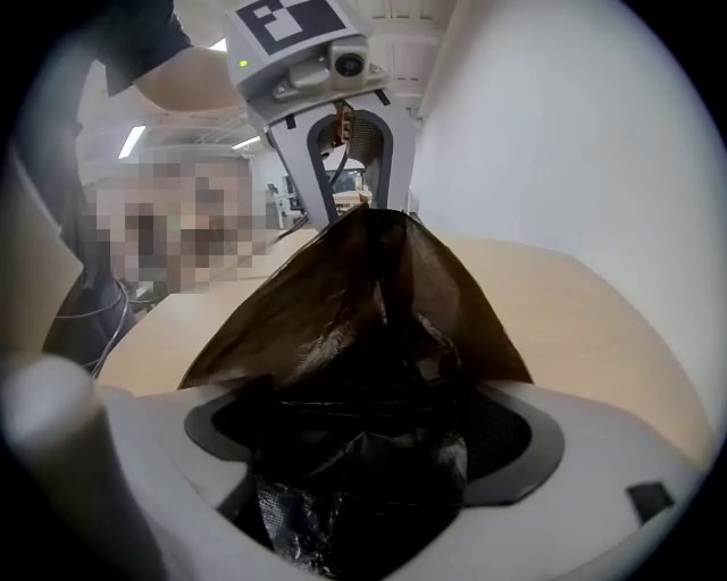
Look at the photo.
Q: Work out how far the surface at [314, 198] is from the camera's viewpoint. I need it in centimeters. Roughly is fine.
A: ~11 cm
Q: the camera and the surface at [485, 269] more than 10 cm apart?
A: yep
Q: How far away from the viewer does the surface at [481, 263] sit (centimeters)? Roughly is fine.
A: ~28 cm
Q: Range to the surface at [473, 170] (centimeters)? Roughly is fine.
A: ~108 cm
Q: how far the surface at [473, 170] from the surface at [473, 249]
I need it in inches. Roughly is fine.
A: ~51 in
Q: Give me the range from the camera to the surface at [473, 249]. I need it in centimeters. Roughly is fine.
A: ~34 cm
